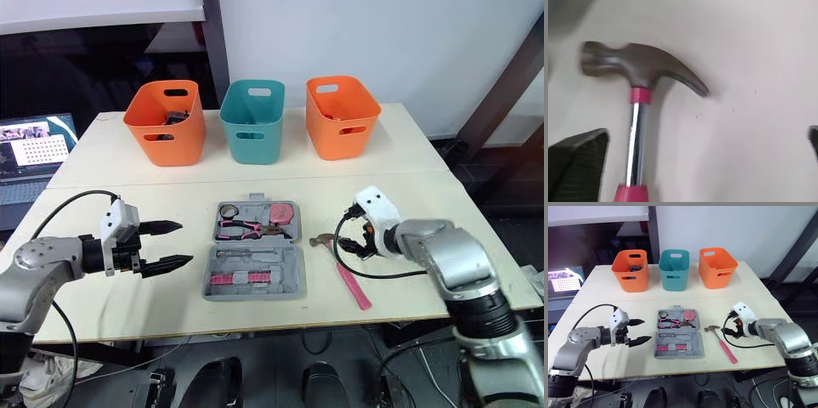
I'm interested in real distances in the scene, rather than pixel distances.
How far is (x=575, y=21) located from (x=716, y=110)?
9.9 centimetres

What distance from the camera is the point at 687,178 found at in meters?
0.160

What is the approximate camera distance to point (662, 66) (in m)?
0.160

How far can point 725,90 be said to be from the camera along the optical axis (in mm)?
169

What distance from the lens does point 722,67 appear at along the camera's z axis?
17.2cm

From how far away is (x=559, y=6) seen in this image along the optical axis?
0.169 m

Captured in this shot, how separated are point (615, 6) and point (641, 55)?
0.040m

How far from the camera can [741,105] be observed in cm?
16.7

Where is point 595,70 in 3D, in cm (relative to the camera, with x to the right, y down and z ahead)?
(-4.9, -1.7, 16.2)

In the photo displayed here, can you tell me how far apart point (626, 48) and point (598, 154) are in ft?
0.284

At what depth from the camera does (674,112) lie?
0.167m

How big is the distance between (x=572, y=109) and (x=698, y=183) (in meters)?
0.083

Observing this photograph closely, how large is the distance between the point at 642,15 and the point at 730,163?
102 mm

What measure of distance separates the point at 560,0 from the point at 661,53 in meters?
0.066

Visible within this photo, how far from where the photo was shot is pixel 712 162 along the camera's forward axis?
0.529 feet

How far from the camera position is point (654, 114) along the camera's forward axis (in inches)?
6.55

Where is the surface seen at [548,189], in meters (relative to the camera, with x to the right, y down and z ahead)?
(-0.028, 0.019, 0.060)

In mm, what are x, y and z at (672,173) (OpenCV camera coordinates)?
(-6, 41, 160)
